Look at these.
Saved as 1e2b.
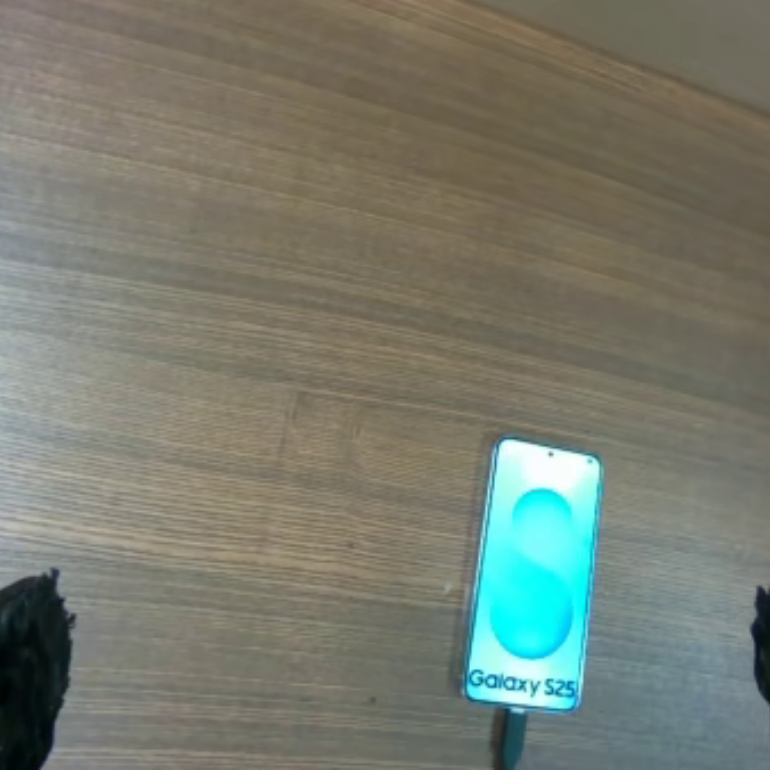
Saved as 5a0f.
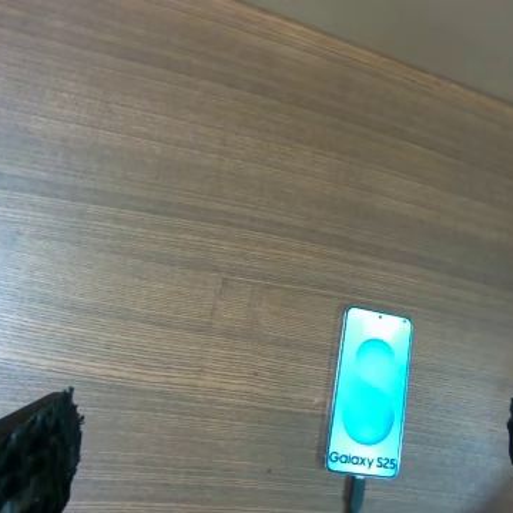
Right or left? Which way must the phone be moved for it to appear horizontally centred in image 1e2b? left
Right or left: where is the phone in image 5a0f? right
